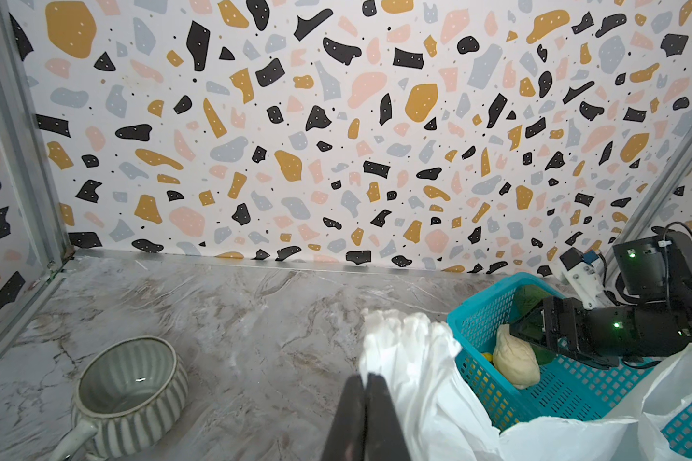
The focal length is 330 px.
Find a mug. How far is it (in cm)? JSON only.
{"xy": [132, 386], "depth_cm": 38.0}
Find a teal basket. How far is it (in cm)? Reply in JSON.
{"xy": [576, 391], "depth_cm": 54.0}
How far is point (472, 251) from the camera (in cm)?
76.6
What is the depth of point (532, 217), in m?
0.752
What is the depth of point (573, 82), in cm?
60.7
